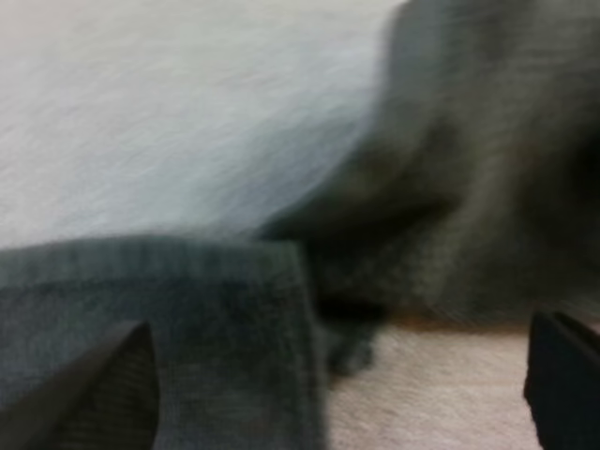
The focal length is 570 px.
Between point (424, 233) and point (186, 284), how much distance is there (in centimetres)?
7.8

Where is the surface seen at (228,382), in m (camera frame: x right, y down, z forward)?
(-0.024, 0.046, 0.176)

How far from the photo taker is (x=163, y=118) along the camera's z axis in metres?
0.226

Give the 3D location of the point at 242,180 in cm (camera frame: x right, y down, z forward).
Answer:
(-2.5, -2.0, 21.8)

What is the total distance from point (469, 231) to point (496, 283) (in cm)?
2.5

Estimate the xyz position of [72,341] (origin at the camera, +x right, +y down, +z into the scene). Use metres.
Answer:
(-0.073, 0.034, 0.180)

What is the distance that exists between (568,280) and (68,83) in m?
0.202

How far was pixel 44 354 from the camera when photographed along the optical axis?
0.180m

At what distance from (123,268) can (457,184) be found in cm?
11.0

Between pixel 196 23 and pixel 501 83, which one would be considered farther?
pixel 196 23

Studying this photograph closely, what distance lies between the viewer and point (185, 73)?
0.764ft

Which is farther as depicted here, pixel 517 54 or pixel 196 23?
pixel 196 23

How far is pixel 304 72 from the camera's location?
0.768 ft

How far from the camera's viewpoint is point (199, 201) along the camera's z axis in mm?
215

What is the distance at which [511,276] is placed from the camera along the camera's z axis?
195mm

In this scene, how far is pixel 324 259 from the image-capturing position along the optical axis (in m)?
0.183

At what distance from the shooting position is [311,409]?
18.5 cm

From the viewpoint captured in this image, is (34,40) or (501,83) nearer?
(501,83)

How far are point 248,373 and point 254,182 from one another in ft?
0.246

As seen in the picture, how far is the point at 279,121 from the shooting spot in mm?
226

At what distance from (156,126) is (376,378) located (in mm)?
127
